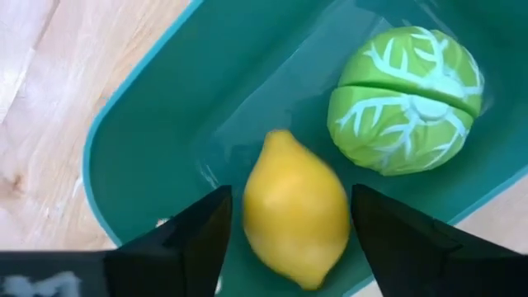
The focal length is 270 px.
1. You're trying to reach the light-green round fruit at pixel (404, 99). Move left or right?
right
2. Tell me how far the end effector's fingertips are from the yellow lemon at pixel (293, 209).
1.8 cm
